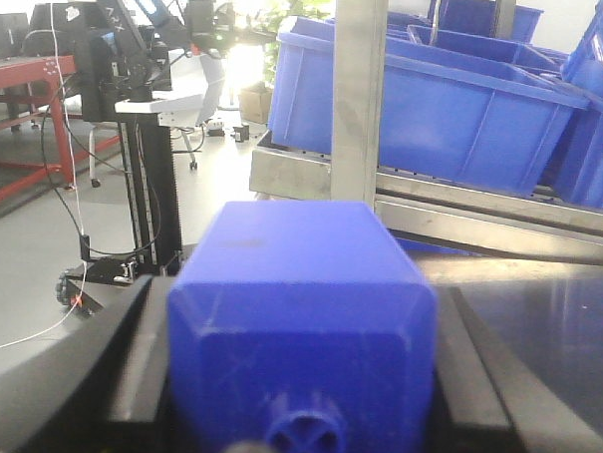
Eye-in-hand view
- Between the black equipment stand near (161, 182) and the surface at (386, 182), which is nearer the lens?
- the surface at (386, 182)
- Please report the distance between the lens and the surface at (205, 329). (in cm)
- ~7.1 centimeters
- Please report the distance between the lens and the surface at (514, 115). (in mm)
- ~755 millimeters
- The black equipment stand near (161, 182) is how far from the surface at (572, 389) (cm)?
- ~100.1 centimeters
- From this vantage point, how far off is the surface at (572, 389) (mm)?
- ~475 millimeters
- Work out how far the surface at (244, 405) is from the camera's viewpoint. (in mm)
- ~76 millimeters
